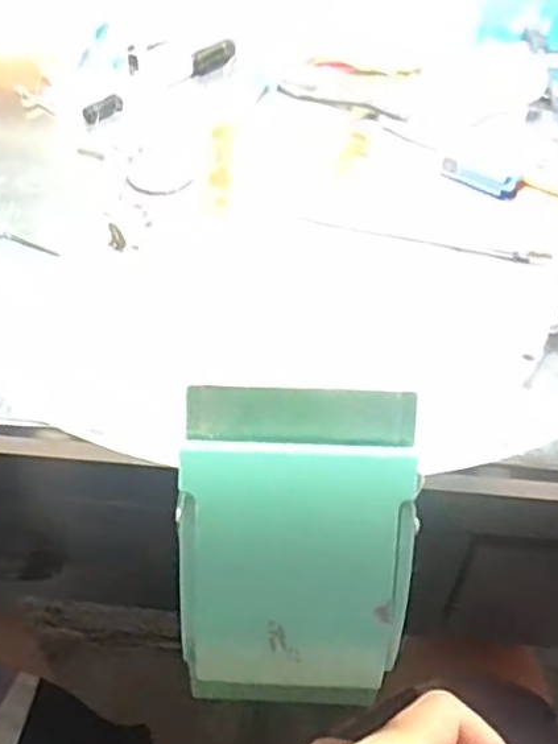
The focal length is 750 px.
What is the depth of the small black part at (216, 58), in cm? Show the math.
Endpoints: (192, 66), (235, 48)
True size ≈ 3.3 cm
Size in the image = √((235 - 192)² + (66 - 48)²) = 47 px
Depth = focal length · true size / size in the image = 750 · 3.3 / 47 = 52.7 cm
